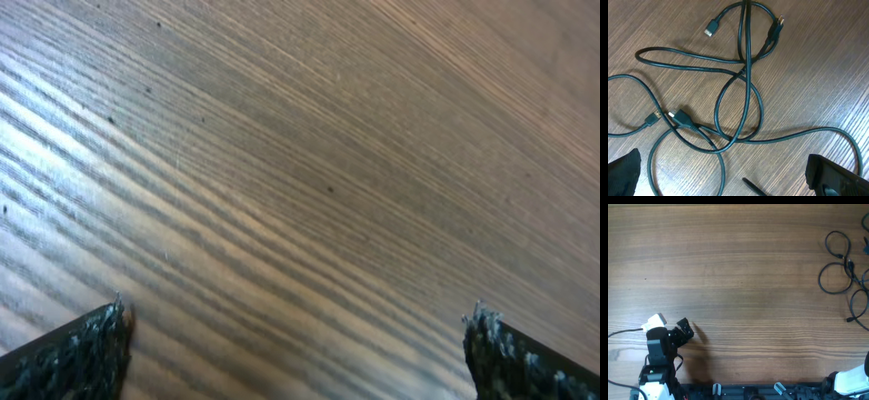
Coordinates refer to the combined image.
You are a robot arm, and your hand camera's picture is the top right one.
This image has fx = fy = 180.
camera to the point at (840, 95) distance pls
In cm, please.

29.5cm.

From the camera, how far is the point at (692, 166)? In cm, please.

27.7cm.

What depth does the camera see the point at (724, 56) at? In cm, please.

30.2cm.

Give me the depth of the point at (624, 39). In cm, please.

30.4cm.

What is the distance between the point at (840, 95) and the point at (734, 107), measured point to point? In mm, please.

172mm.

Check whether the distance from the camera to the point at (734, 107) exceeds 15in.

No.

